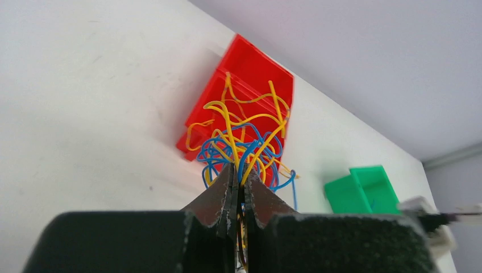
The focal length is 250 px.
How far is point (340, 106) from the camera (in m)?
0.721
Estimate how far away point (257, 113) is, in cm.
41.4
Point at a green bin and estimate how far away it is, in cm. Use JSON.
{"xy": [360, 193], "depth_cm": 44.0}
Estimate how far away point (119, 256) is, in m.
0.030
